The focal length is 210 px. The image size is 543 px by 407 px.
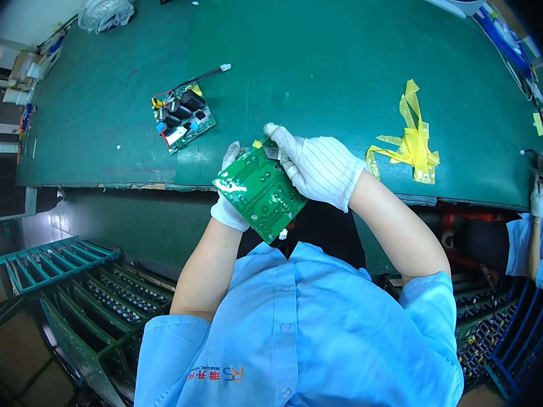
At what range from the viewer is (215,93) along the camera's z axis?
376 millimetres

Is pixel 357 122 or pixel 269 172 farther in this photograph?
pixel 357 122

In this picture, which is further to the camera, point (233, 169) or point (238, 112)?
point (238, 112)

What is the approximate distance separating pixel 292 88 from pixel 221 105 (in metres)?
0.144

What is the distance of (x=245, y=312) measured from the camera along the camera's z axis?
247 millimetres

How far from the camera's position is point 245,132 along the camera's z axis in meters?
0.374

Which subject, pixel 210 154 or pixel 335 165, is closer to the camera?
pixel 335 165

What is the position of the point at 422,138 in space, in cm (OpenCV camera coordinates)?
(29.3, -12.4, 30.9)

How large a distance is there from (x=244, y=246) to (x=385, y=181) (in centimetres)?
37.8

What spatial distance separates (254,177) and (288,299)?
175mm

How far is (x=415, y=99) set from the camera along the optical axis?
11.90 inches

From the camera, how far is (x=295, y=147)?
248 mm

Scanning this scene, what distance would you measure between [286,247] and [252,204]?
21.4cm

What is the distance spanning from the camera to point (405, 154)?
330 mm

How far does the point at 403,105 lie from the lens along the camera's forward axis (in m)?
0.324

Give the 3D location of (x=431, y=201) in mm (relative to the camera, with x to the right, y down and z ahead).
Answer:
(327, -4, 332)

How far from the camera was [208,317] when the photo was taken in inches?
11.53

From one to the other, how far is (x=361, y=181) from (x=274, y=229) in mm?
140

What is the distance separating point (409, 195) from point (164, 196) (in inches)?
50.85

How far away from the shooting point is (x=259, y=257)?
456mm

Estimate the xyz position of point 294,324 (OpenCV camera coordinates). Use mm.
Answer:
(30, 147, 222)
